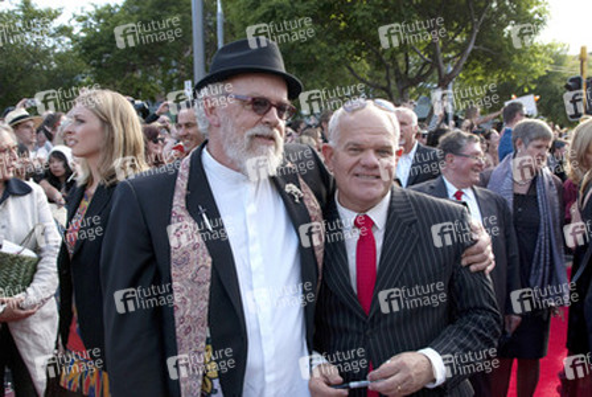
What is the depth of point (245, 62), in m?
1.615
